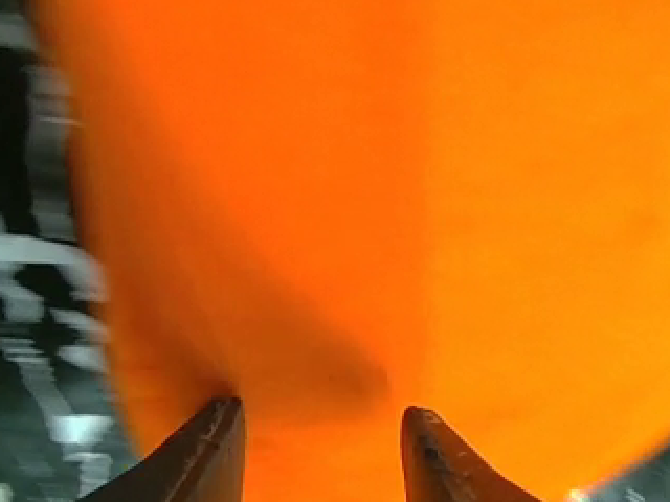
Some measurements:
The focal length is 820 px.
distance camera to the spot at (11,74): 13 centimeters
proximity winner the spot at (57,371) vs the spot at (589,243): the spot at (57,371)
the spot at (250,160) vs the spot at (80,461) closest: the spot at (250,160)
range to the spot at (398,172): 15 centimeters
